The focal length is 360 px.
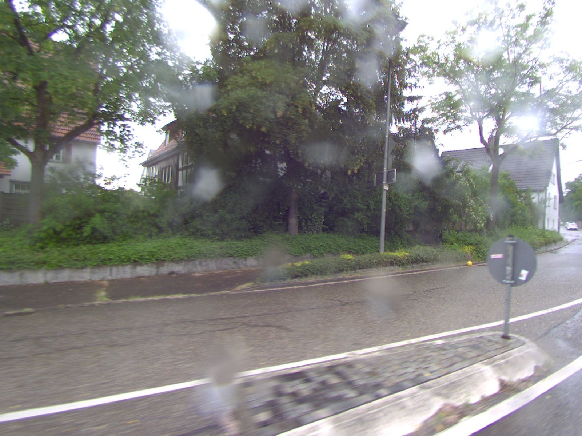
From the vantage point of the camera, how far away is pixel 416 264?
12.4 m

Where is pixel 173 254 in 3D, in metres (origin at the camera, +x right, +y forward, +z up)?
(-3.54, 11.07, -1.07)

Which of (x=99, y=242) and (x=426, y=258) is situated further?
(x=426, y=258)

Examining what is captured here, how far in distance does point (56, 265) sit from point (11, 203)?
5.29 m

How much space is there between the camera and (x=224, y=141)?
12089 millimetres

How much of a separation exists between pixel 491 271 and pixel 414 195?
41.7ft

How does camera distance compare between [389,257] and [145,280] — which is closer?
[145,280]

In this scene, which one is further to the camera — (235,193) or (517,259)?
(235,193)

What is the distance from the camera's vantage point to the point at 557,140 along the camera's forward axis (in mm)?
18721

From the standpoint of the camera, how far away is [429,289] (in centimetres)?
847

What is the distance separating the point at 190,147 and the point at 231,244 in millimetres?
3333

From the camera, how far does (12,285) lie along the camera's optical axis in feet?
30.1

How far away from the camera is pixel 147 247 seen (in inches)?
426

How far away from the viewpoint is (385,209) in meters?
16.0

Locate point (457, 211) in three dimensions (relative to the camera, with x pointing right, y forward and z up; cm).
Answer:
(898, 1889, 33)

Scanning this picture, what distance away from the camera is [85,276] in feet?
32.7

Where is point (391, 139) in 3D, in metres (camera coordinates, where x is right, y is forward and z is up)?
(3.64, 12.81, 2.74)

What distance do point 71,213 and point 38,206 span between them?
81 cm

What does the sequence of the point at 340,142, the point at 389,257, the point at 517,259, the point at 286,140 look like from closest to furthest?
the point at 517,259 → the point at 286,140 → the point at 389,257 → the point at 340,142

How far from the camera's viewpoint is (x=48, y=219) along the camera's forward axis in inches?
397

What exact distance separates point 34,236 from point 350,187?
448 inches

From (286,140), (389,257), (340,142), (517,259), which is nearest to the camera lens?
(517,259)

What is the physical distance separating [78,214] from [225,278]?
4786 mm
